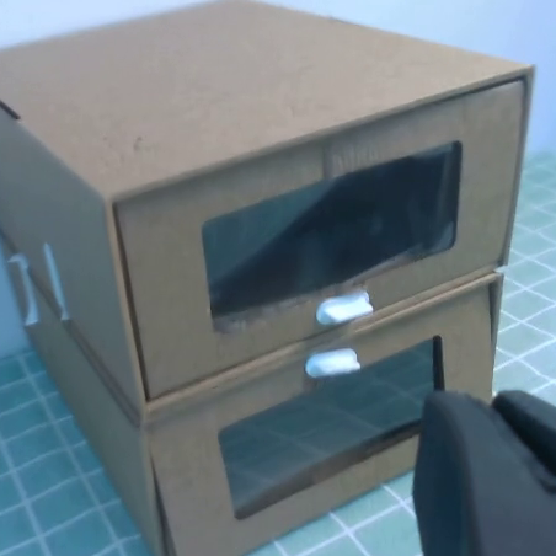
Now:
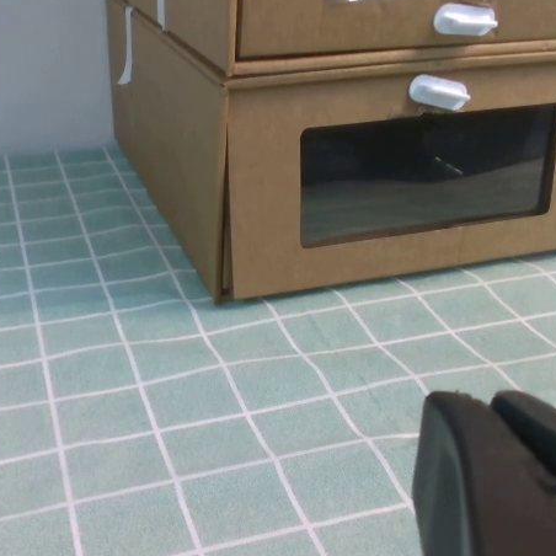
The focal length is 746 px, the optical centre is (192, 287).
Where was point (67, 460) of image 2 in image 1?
out of view
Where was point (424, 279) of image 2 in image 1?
[352, 507]
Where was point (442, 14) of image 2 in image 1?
[322, 310]
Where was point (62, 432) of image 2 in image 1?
out of view
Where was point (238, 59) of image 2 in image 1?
[148, 400]
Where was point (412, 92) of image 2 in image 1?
[309, 371]
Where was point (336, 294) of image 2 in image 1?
[277, 547]
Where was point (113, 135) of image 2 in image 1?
[28, 341]
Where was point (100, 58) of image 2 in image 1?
[1, 279]
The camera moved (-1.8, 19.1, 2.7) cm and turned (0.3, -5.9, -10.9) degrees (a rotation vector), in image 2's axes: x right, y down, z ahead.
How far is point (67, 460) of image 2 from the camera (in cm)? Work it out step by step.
Match in image 1: out of view, so can't triangulate
Depth: about 36.0 cm
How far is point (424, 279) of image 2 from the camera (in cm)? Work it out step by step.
Match in image 1: (352, 507)
Lens distortion: small
Corrected for the turn = (352, 507) rotated by (-0.3, 5.9, 10.9) degrees = (388, 551)
Disparity in y = 551 - 279 = 272 px
Pixels from centre = 551 - 287 = 264 px
Depth = (focal length * move down - pixels from centre * move ahead) / disparity = (746 * 19.1 - 264 * 2.7) / 272 = (14248.6 - 712.8) / 272 = 13535.8 / 272 = 49.8 cm
